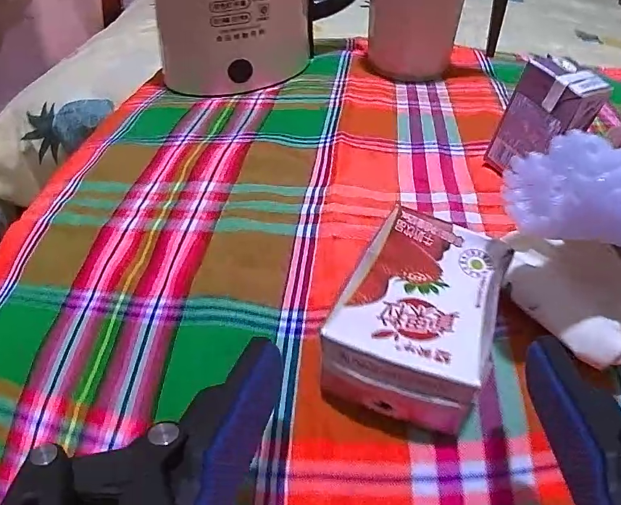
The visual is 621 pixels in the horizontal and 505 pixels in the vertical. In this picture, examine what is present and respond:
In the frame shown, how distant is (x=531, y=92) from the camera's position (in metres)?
0.202

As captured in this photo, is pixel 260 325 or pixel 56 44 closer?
pixel 260 325

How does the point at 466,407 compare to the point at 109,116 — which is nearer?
the point at 466,407

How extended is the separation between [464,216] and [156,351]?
162mm

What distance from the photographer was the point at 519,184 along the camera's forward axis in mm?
133

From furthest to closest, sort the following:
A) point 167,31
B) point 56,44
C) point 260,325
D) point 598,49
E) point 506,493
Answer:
1. point 56,44
2. point 598,49
3. point 167,31
4. point 260,325
5. point 506,493

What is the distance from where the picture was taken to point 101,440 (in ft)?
0.474

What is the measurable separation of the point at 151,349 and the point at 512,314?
0.151 meters

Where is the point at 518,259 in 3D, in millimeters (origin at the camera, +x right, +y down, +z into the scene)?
(90, 4, 180)

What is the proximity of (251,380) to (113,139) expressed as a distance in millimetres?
260

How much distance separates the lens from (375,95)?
32.9 cm

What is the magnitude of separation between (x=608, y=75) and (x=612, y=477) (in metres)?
0.474

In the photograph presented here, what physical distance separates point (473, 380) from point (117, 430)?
0.127 m

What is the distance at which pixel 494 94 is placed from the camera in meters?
0.328

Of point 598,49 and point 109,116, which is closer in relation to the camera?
point 109,116

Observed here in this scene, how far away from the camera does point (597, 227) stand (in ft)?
0.383

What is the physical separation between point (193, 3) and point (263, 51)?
71mm

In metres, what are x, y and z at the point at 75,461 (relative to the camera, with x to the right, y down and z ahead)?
(-0.051, 0.043, 0.077)

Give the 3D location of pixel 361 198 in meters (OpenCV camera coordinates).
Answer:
(0.027, -0.029, 0.236)

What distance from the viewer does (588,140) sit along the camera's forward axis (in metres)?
0.112

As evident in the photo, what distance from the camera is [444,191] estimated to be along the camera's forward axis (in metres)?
0.237

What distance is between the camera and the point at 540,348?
3.96 inches

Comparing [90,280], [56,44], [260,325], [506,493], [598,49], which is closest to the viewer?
[506,493]
